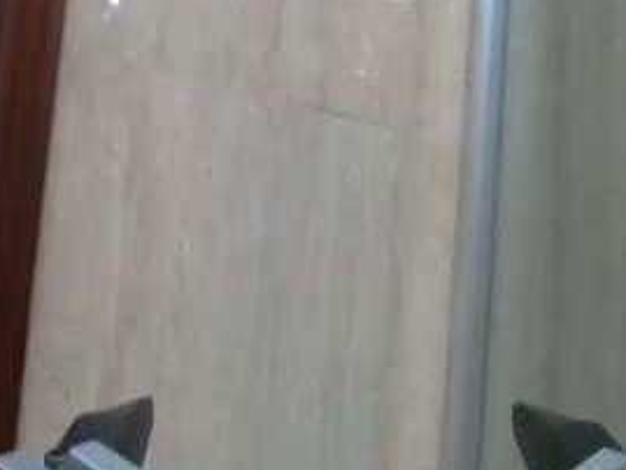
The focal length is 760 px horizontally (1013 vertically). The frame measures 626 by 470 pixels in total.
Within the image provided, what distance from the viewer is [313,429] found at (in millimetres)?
869

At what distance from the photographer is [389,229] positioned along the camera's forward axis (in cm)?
91.6

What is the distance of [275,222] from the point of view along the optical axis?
86.4 cm

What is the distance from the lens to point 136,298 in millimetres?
803

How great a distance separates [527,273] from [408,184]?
0.160 metres

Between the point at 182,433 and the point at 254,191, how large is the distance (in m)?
0.213

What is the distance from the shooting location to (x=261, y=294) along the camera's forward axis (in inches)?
33.60

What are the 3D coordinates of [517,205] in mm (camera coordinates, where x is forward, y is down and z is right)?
(922, -27, 251)

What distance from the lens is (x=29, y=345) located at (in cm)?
76.3

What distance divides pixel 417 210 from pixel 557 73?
0.766 ft

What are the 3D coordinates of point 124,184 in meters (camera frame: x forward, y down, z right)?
(0.803, -0.041, -0.200)

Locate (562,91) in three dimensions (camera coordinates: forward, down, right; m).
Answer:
(0.957, -0.137, 0.318)

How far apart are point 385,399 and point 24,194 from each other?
0.441m

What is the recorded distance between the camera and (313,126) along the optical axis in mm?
885

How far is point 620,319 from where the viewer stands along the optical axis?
0.758 m

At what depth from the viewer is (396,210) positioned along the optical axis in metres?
0.920

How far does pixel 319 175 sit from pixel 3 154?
1.140ft
